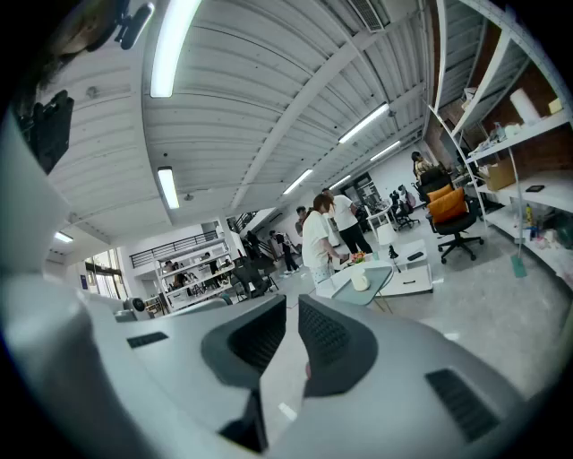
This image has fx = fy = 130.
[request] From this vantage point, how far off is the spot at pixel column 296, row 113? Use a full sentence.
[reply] The spot at pixel column 296, row 113 sits 1695 millimeters from the camera.
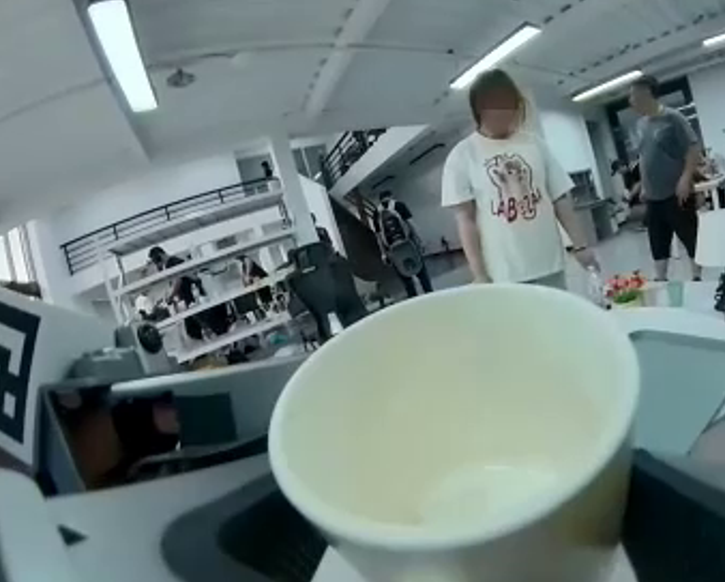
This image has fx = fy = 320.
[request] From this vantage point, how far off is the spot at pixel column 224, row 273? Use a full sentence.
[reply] The spot at pixel column 224, row 273 sits 3373 millimeters from the camera.
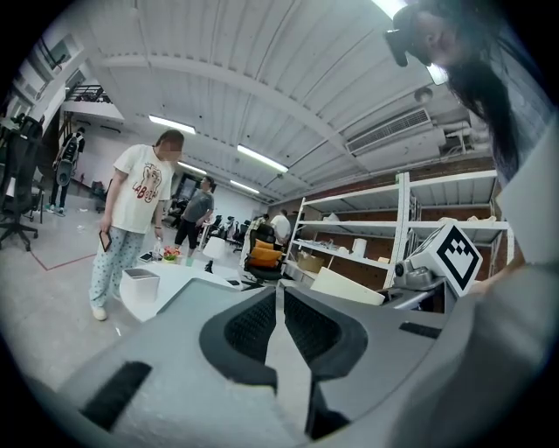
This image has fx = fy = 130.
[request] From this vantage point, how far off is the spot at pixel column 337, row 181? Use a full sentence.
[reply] The spot at pixel column 337, row 181 sits 3057 millimeters from the camera.
